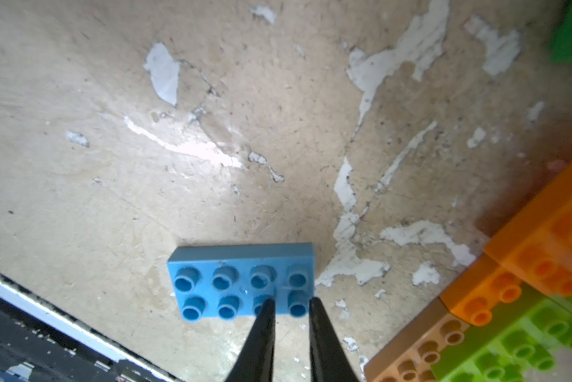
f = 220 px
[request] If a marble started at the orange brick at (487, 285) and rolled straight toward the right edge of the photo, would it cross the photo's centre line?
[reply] No
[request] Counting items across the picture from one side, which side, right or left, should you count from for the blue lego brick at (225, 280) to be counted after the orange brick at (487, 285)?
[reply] Right
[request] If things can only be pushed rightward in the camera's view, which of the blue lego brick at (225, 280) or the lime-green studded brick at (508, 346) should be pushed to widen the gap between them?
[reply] The lime-green studded brick
